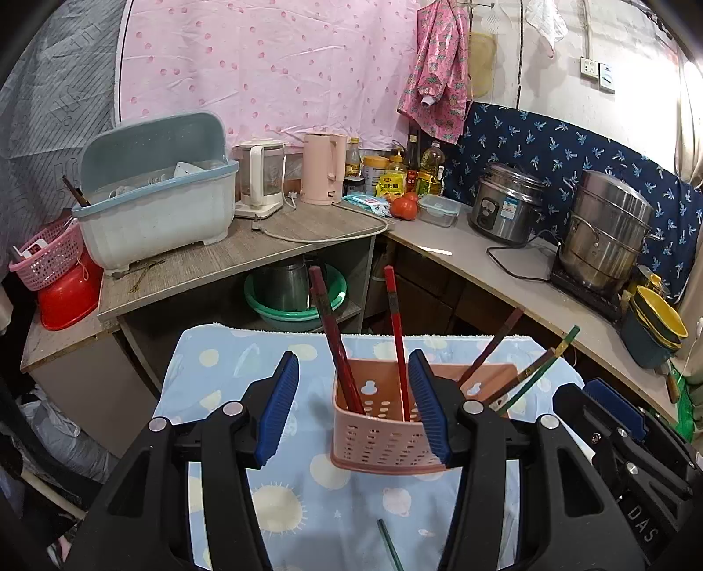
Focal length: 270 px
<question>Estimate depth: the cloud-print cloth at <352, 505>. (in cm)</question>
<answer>23.3</answer>
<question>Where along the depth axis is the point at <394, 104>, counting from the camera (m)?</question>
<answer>1.024</answer>
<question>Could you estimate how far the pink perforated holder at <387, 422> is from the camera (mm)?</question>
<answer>193</answer>
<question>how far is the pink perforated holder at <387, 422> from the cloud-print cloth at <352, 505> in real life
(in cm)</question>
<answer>15.1</answer>
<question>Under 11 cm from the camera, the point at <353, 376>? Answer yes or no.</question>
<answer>No</answer>
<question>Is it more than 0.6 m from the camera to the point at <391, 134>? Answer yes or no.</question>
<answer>Yes</answer>
